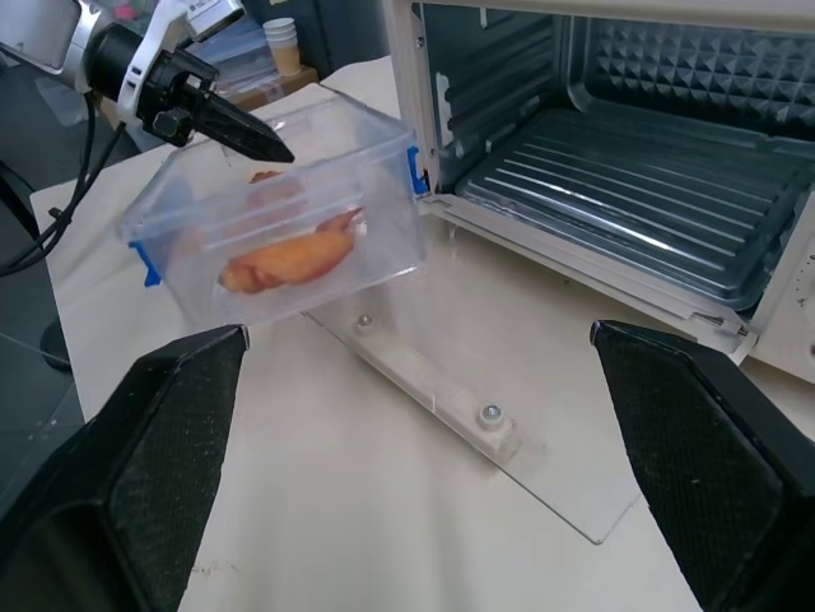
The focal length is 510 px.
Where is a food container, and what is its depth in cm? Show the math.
Pixel: (324, 226)
Edge pixels: (146, 264), (410, 167)
Apparent span = sqrt((410 - 146)**2 + (264 - 167)**2) = 281 px
Physical span ~ 15.5 cm
Distance = focal length * physical span / apparent span = 510 * 15.5 / 281 = 28.1 cm
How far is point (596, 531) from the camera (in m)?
0.23
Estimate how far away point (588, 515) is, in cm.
23.7
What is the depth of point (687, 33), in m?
0.38
